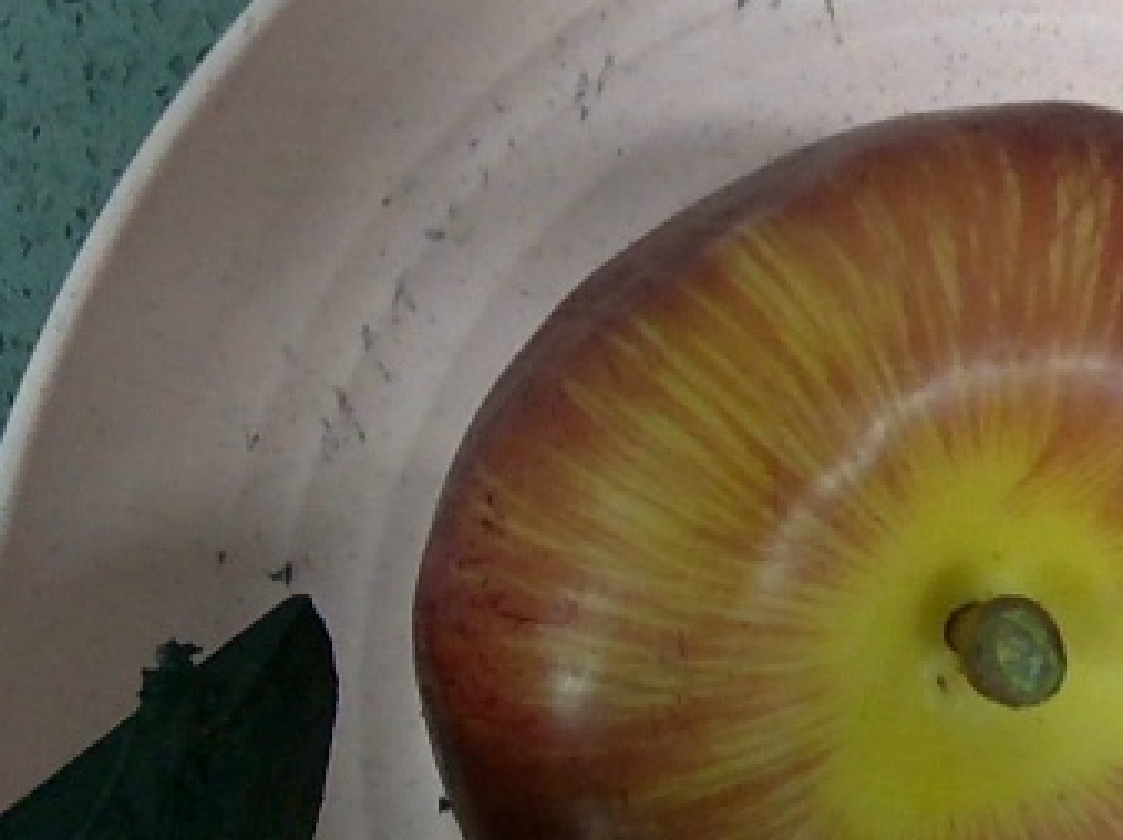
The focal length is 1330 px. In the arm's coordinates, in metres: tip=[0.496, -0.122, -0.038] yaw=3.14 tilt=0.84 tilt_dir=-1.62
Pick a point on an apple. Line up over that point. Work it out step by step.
Apple: pixel (968, 652)
Where the gripper would land: (883, 645)
Error right in the picture ~ 0.001 m
Error up in the picture ~ -0.004 m
Picture right, in the arm's axes = (cos(yaw), sin(yaw)) = (cos(3.14), sin(3.14)) = (-1.000, 0.002)
Picture up, in the arm's axes = (-sin(yaw), cos(yaw)) = (-0.002, -1.000)
Move = error right * picture right + error up * picture up = 0.001 * (-1.000, 0.002) + (-0.004) * (-0.002, -1.000) = (-0.001, 0.004) m
Goal = tip + move = (0.496, -0.122) + (-0.001, 0.004) = (0.495, -0.118) m
Length of the move = sqrt((-0.001)**2 + 0.004**2) = 0.004 m
Lined up to begin with (within 0.02 m)? 0.004 < 0.02, so yes
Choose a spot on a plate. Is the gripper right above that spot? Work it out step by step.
Plate: pixel (689, 24)
Where the gripper would land: (883, 645)
Error right in the picture ~ -0.016 m
Error up in the picture ~ 0.072 m
Picture right, in the arm's axes = (cos(yaw), sin(yaw)) = (cos(3.14), sin(3.14)) = (-1.000, 0.002)
Picture up, in the arm's axes = (-sin(yaw), cos(yaw)) = (-0.002, -1.000)
Move = error right * picture right + error up * picture up = -0.016 * (-1.000, 0.002) + 0.072 * (-0.002, -1.000) = (0.016, -0.072) m
Goal = tip + move = (0.496, -0.122) + (0.016, -0.072) = (0.512, -0.194) m
Length of the move = sqrt(0.016**2 + (-0.072)**2) = 0.074 m
Lined up (within 0.02 m)? 0.074 >= 0.02, so no
